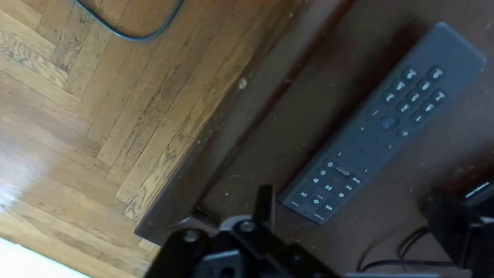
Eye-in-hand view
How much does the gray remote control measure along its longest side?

17.1 cm.

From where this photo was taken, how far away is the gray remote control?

21.3 cm.

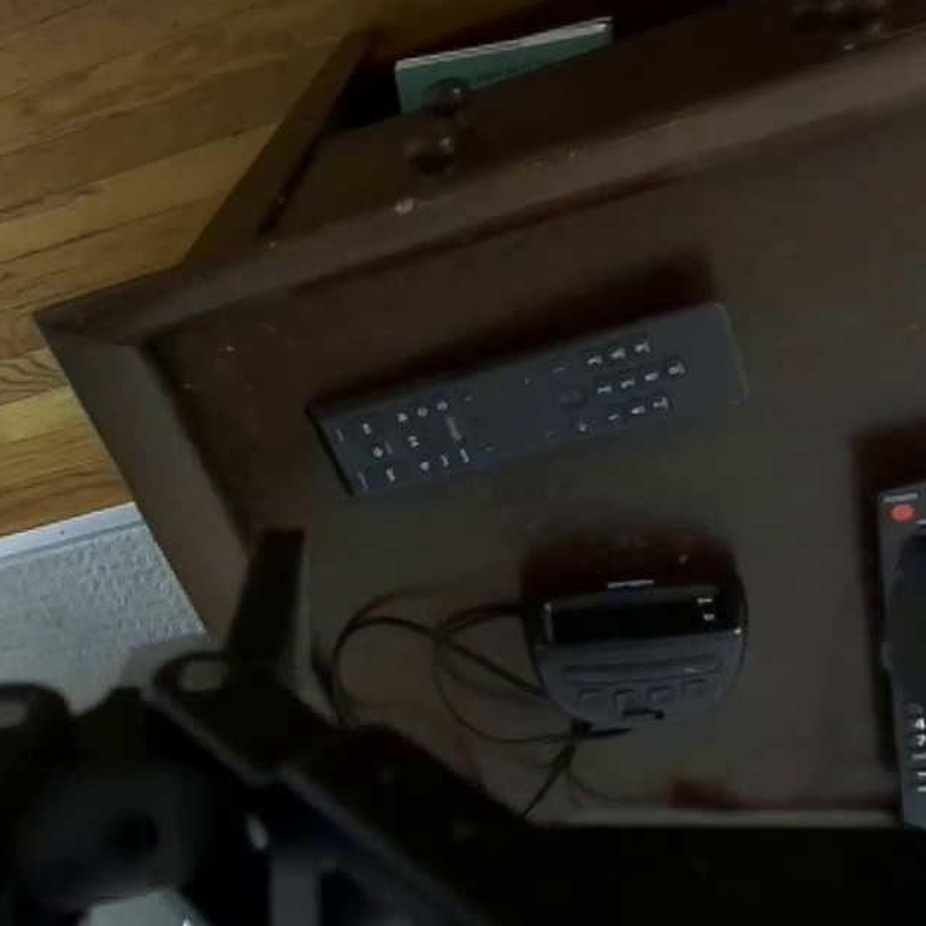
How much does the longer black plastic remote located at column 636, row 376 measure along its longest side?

17.1 cm.

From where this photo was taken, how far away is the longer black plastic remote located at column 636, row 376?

43.3 cm.

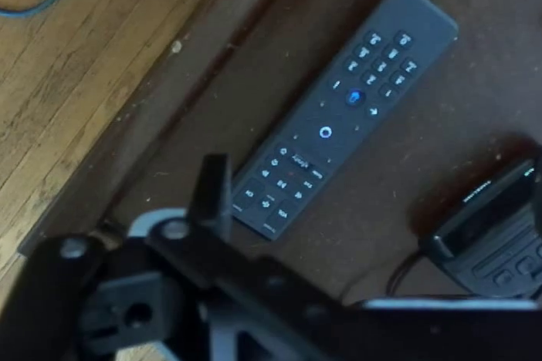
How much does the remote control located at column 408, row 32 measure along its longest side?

17.2 cm.

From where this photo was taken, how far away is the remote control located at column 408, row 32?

31.8 cm.

